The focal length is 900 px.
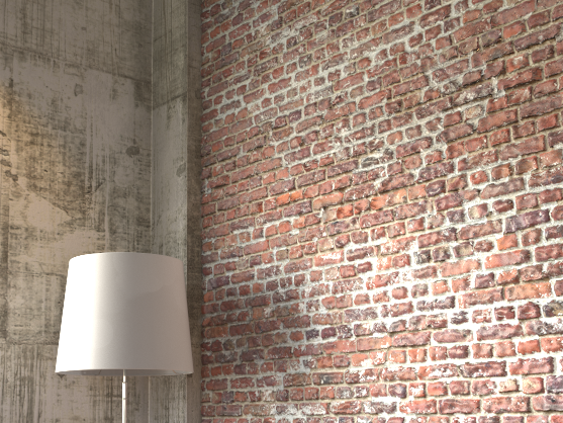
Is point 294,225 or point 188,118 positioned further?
point 188,118

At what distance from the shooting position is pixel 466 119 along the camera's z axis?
387cm

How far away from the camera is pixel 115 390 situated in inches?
200

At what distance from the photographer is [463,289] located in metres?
3.75

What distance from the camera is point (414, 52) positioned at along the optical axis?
13.6 ft

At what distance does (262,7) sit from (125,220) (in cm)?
146

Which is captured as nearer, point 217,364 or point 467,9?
point 467,9

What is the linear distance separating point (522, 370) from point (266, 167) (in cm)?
191

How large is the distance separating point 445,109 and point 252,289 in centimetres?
148

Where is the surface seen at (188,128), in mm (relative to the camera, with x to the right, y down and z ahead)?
(-548, -488, 5293)

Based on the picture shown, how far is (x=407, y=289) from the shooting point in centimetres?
398

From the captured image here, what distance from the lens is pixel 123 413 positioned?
440 centimetres

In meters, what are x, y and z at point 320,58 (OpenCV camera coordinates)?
(0.20, -0.78, 4.64)

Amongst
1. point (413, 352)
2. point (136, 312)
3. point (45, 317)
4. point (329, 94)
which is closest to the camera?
point (413, 352)

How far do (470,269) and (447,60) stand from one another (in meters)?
0.93

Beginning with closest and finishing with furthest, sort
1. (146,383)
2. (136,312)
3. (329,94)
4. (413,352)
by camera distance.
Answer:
(413,352) → (136,312) → (329,94) → (146,383)

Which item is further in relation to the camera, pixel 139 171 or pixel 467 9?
pixel 139 171

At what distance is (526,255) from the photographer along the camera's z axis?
11.6 ft

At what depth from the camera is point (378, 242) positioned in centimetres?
416

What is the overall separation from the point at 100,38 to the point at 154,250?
132cm

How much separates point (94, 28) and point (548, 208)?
3091 millimetres

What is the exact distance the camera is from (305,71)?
471cm

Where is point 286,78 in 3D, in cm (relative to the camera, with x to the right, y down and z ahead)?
(2, -71, 483)
